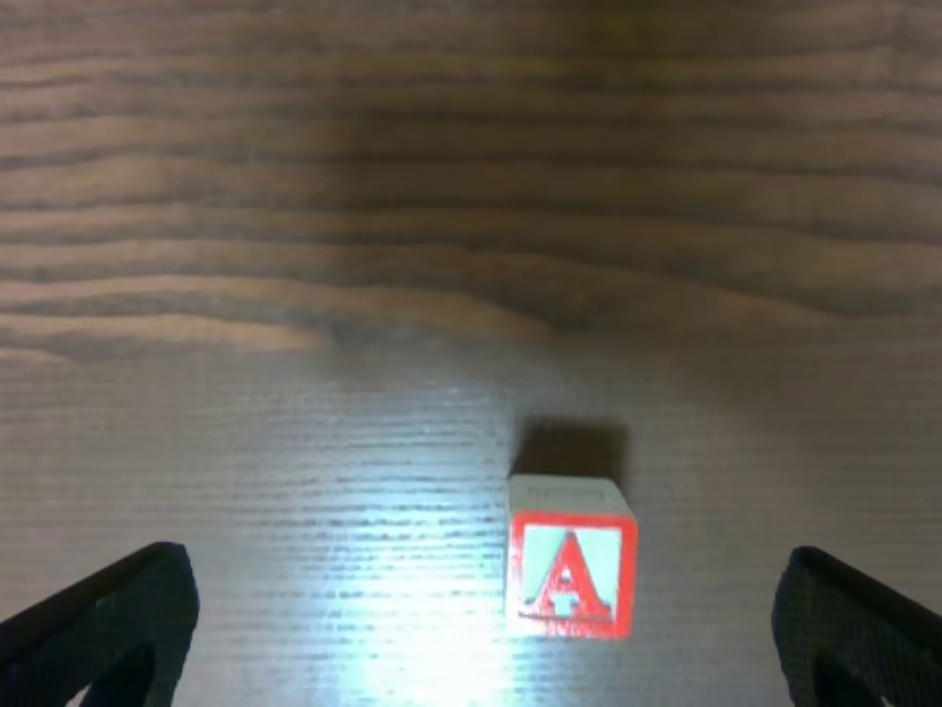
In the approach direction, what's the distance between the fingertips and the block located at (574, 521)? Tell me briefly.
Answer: Estimated 4.3 cm.
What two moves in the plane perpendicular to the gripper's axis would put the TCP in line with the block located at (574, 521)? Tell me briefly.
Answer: Move the gripper 2.2 cm right and 2.6 cm down.
